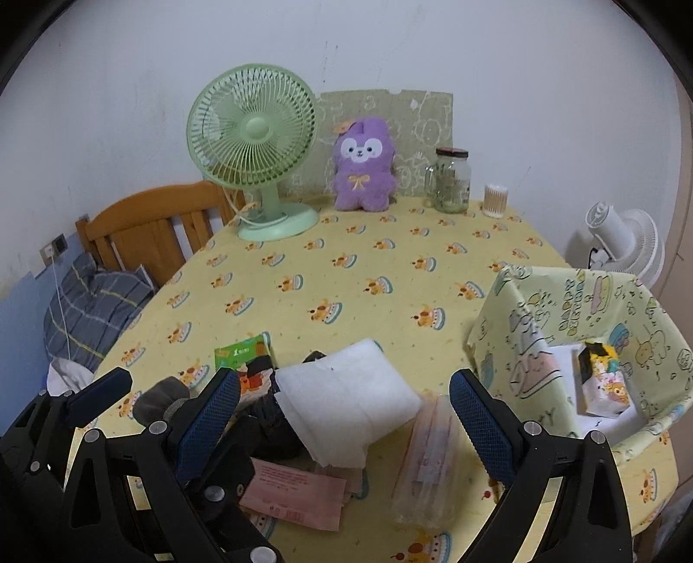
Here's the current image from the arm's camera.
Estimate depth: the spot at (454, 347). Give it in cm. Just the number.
24.3
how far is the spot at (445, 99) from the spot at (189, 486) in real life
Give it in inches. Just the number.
28.3
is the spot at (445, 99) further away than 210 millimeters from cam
Yes
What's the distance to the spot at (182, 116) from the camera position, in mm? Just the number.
521
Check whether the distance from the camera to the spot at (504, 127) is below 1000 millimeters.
Yes
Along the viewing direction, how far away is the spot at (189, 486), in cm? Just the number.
6.1
